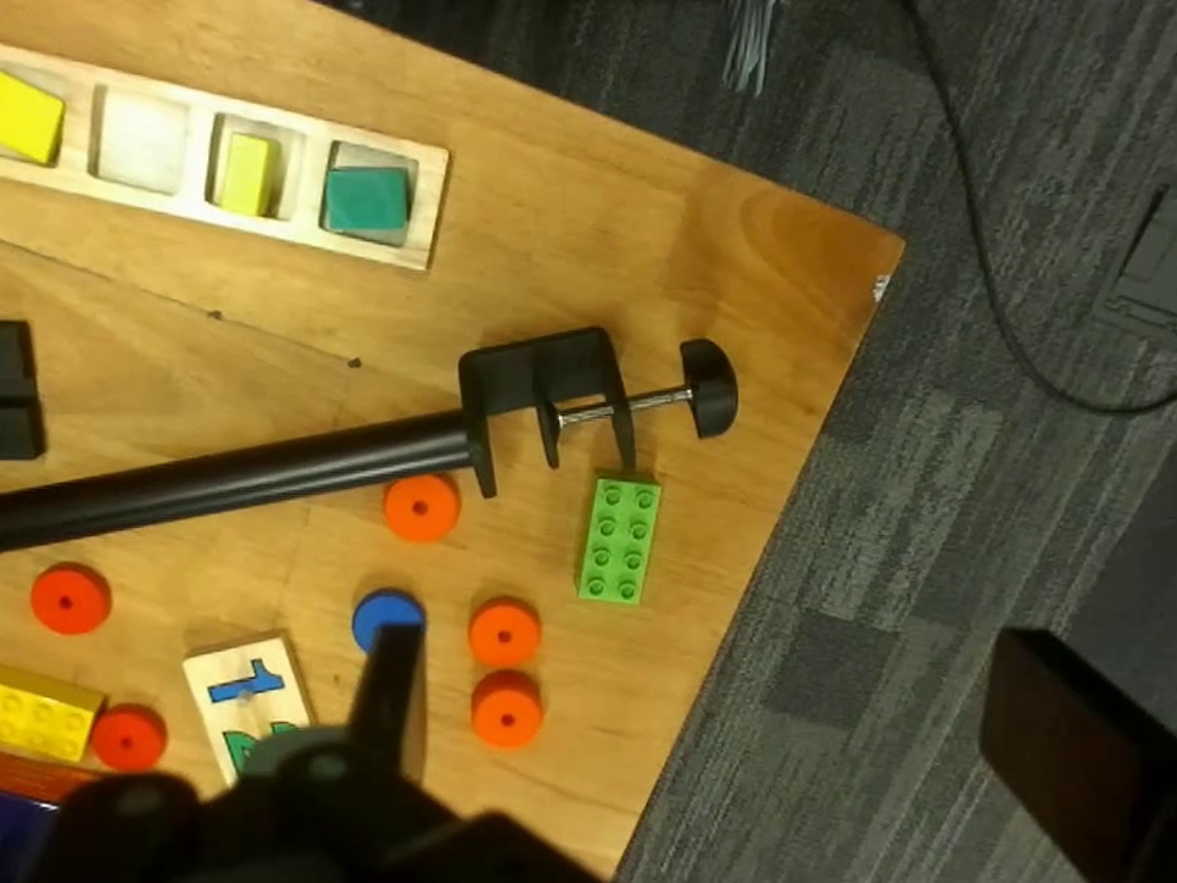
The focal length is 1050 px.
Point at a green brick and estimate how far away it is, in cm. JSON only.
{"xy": [627, 501], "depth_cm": 51.5}
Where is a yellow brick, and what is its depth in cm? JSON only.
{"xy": [20, 110], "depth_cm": 45.1}
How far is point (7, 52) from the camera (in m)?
0.45
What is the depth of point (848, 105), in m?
1.31
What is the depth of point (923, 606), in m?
1.54
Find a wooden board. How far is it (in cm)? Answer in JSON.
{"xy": [319, 145], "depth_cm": 46.4}
